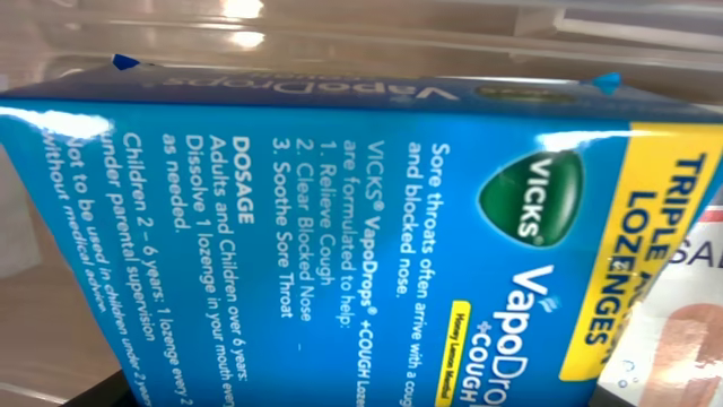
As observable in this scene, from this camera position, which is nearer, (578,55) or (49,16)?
(578,55)

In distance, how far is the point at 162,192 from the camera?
0.144ft

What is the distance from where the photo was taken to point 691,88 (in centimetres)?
12.7

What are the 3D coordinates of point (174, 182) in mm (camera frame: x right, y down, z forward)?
(-22, -2, 43)

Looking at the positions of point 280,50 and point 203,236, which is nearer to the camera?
point 203,236

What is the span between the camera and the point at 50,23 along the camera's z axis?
0.530 feet

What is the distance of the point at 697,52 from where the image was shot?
0.12 meters

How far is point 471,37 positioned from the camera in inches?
5.32

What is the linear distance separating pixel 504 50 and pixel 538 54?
12 mm

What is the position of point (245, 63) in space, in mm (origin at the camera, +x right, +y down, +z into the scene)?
(-46, -57, 151)

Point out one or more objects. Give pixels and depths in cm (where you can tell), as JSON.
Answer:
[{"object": "white pack", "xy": [689, 305]}, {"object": "blue lozenge box", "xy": [338, 204], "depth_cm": 4.4}]

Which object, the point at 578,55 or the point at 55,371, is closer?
the point at 578,55

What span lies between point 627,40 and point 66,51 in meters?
0.23

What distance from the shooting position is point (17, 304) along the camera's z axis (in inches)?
8.20

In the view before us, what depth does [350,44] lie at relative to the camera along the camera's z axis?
0.14 metres

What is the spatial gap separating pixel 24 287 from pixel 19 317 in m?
0.02

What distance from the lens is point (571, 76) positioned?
132 millimetres

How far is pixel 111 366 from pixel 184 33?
0.620ft
